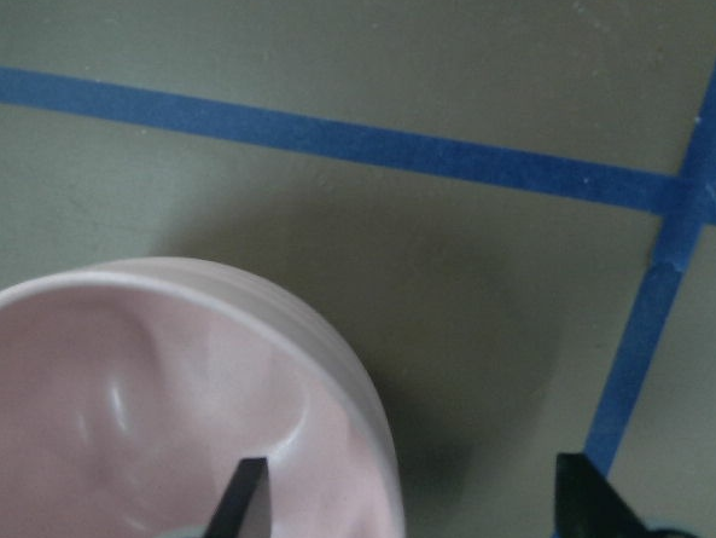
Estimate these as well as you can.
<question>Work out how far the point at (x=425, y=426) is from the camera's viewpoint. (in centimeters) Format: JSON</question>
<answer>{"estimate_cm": 17.6}</answer>
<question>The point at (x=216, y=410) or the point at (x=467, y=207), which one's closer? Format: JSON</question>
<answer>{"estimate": "point at (x=467, y=207)"}</answer>
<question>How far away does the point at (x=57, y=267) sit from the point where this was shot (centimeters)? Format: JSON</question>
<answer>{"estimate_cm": 18.0}</answer>
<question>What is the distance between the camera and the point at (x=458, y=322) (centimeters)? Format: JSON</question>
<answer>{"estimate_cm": 16.2}</answer>
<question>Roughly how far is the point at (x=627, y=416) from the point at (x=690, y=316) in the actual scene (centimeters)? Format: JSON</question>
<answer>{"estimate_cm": 3.5}</answer>
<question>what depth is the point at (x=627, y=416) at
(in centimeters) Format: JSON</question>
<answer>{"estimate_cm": 16.4}</answer>
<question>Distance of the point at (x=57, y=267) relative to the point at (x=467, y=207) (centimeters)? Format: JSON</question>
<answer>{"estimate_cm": 13.0}</answer>
